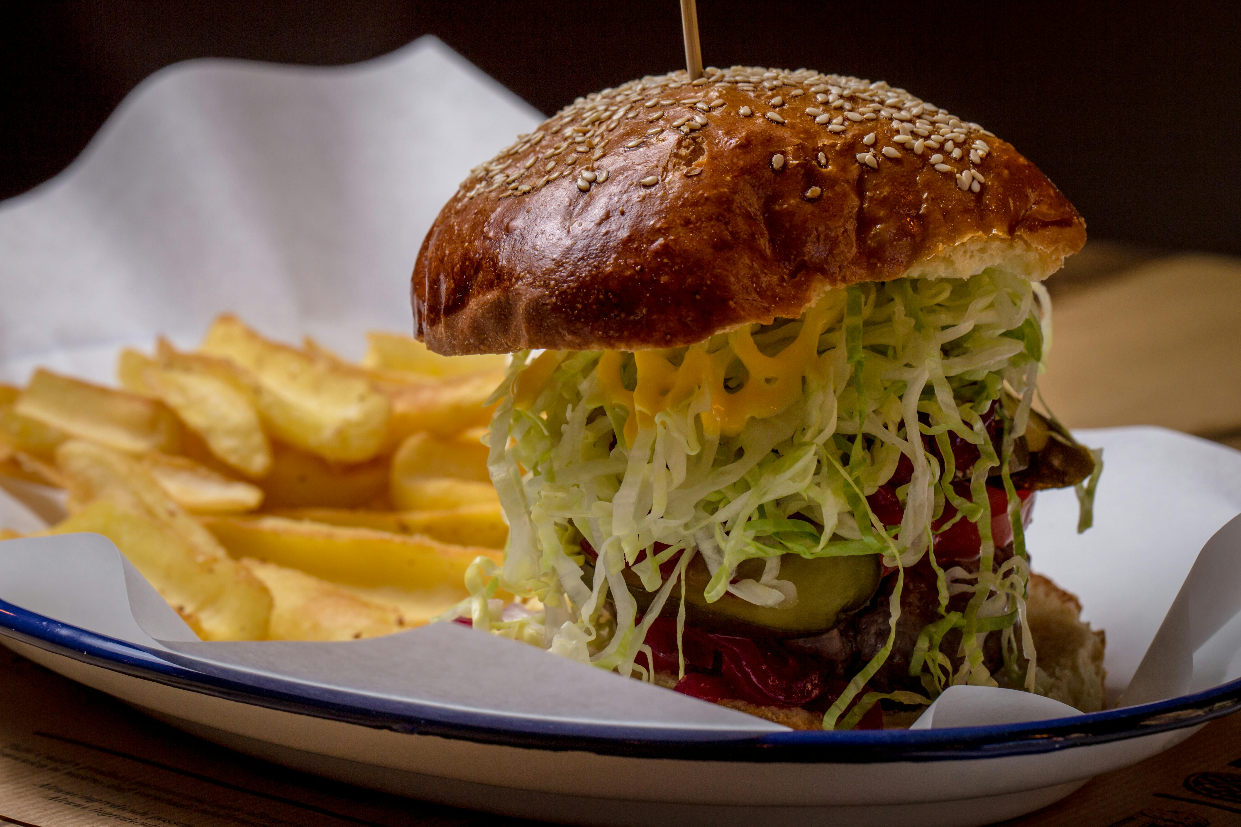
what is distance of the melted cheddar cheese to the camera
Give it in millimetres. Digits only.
243
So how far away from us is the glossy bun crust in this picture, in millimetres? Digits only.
231
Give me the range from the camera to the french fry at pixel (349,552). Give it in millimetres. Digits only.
333
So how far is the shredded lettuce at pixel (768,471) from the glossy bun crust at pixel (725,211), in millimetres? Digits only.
43
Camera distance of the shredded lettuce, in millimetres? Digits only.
243
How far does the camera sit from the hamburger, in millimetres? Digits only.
241
